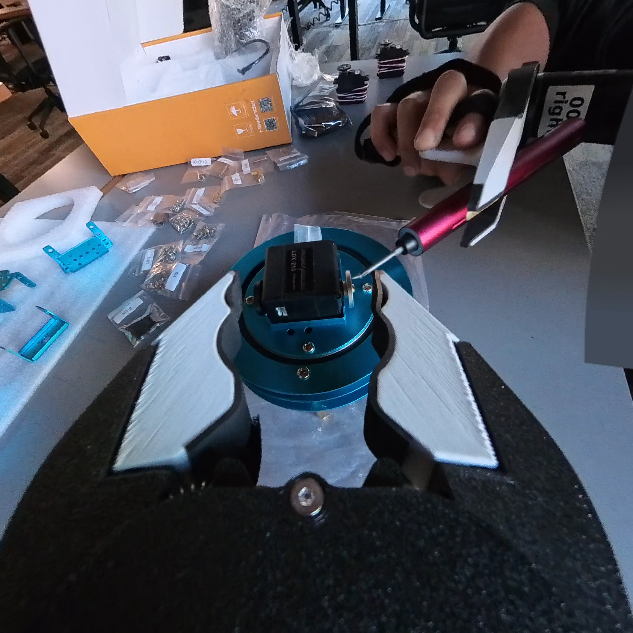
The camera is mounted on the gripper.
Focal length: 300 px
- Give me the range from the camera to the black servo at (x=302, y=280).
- Close to 0.155m.
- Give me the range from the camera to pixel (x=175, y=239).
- Close to 0.345m.
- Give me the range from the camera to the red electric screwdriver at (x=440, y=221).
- Close to 0.175m.
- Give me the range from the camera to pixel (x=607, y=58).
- Close to 0.276m.
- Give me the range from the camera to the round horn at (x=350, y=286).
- Close to 0.160m.
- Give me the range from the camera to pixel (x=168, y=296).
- Close to 0.297m.
